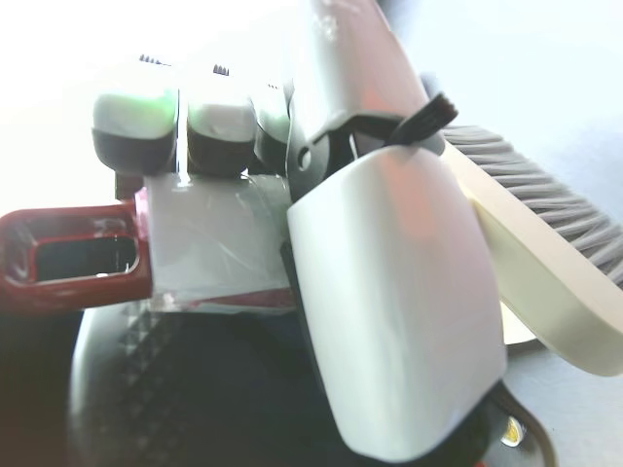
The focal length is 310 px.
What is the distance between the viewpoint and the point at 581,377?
0.225 m
